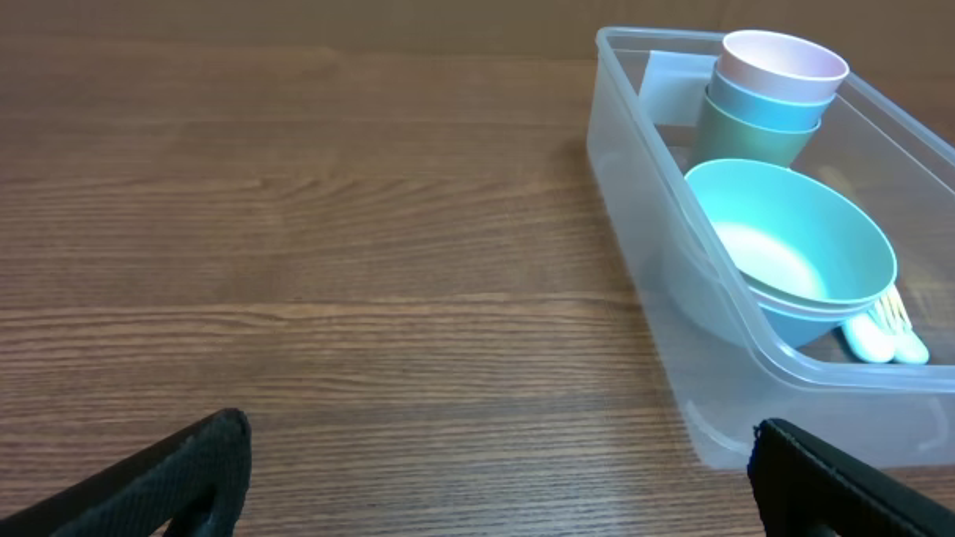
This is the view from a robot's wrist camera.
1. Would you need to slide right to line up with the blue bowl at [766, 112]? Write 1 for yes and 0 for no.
1
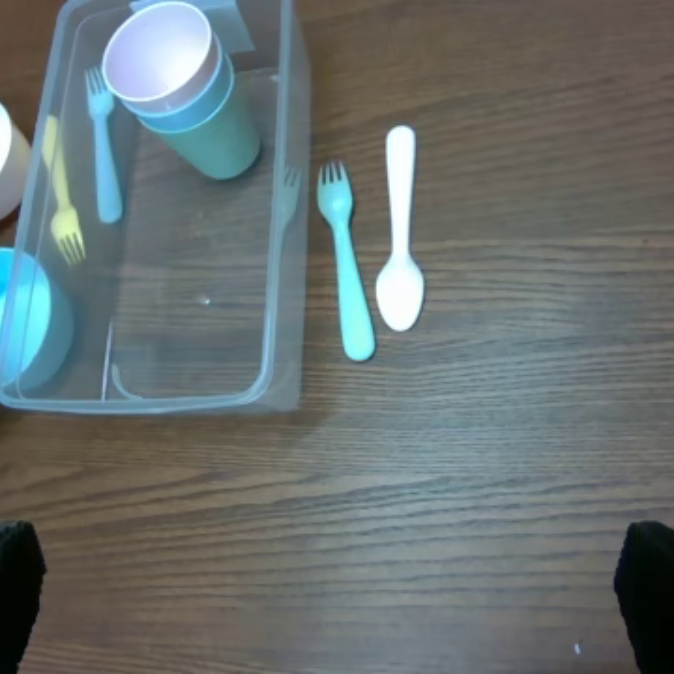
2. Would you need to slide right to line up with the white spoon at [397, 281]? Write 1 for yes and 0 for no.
1
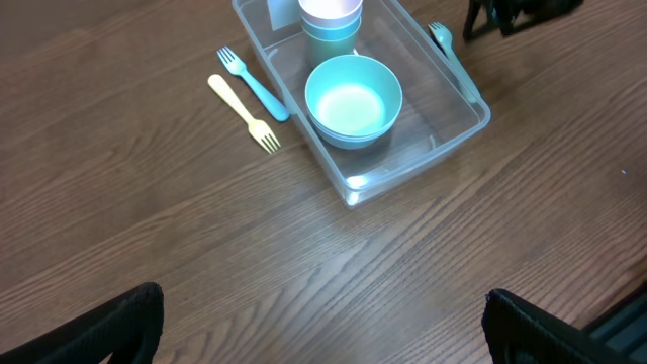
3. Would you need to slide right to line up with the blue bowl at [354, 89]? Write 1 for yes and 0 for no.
1
